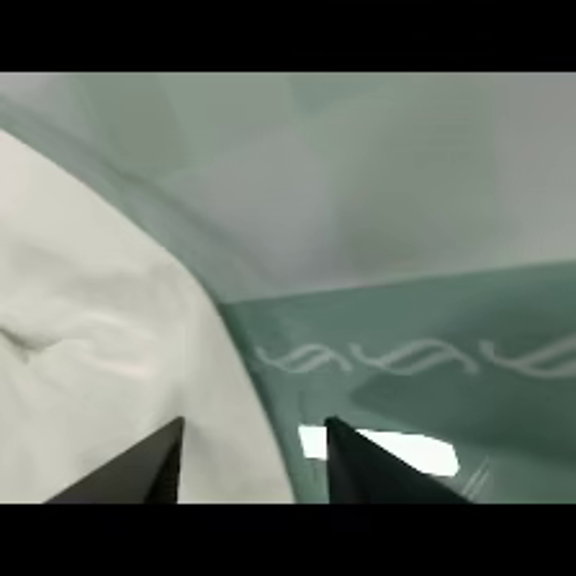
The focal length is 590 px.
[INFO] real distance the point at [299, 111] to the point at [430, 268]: 4.9 centimeters
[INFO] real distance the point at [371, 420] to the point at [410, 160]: 7.8 centimeters
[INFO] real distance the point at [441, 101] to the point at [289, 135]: 4.0 centimeters
